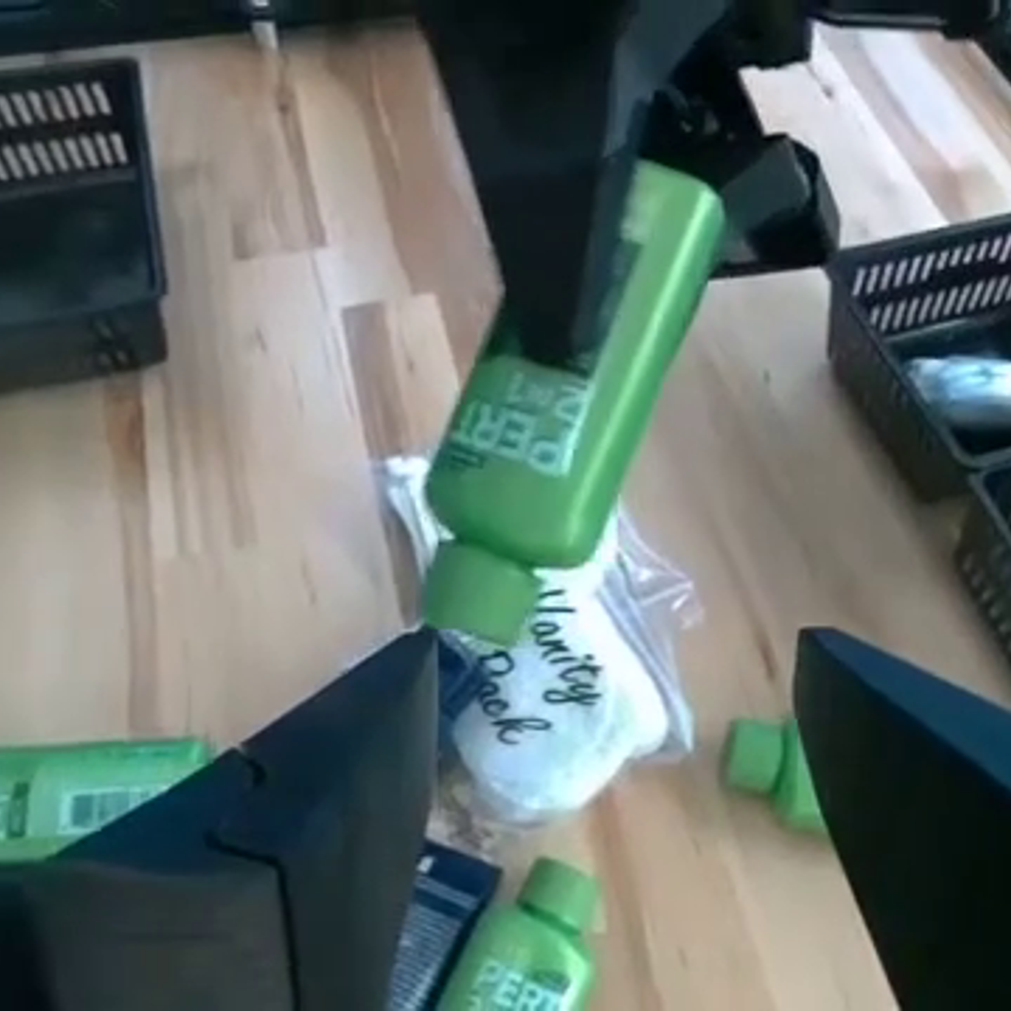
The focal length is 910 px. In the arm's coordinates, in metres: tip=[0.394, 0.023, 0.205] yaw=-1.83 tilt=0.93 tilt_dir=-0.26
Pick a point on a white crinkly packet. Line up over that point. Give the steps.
White crinkly packet: pixel (543, 689)
Spot straight below the gripper: (582, 919)
Gap right in the picture ≈ -0.012 m
Gap up in the picture ≈ 0.065 m
Picture right, in the arm's axes = (cos(yaw), sin(yaw)) = (cos(-1.83), sin(-1.83)) = (-0.256, -0.967)
Picture up, in the arm's axes = (-sin(yaw), cos(yaw)) = (0.967, -0.256)
Move = gap right × picture right + gap up × picture up = -0.012 × (-0.256, -0.967) + 0.065 × (0.967, -0.256) = (0.066, -0.005) m
New position = tip + move = (0.394, 0.023) + (0.066, -0.005) = (0.460, 0.018) m
Length of the move = √(0.066² + (-0.005)²) = 0.066 m
Lined up before the move (within 0.02 m)? 0.066 ≥ 0.02, so no
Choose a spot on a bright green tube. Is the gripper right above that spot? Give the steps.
Bright green tube: pixel (571, 366)
Spot straight below the gripper: (582, 919)
Gap right in the picture ≈ -0.006 m
Gap up in the picture ≈ 0.070 m
Picture right, in the arm's axes = (cos(yaw), sin(yaw)) = (cos(-1.83), sin(-1.83)) = (-0.256, -0.967)
Picture up, in the arm's axes = (-sin(yaw), cos(yaw)) = (0.967, -0.256)
Move = gap right × picture right + gap up × picture up = -0.006 × (-0.256, -0.967) + 0.070 × (0.967, -0.256) = (0.069, -0.012) m
New position = tip + move = (0.394, 0.023) + (0.069, -0.012) = (0.463, 0.011) m
Length of the move = √(0.069² + (-0.012)²) = 0.070 m
Lined up (within 0.02 m)? 0.070 ≥ 0.02, so no
